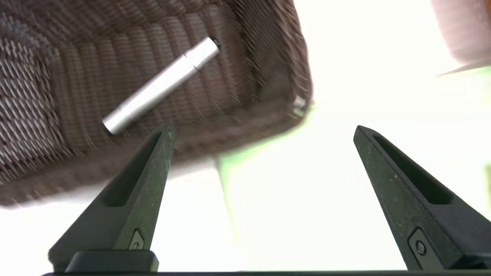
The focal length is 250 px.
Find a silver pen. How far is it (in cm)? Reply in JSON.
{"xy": [161, 84], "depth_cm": 27.4}
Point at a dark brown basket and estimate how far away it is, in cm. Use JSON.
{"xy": [58, 77], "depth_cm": 28.9}
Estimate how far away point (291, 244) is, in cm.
26.2
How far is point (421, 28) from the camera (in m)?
0.278
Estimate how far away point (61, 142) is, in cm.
27.9
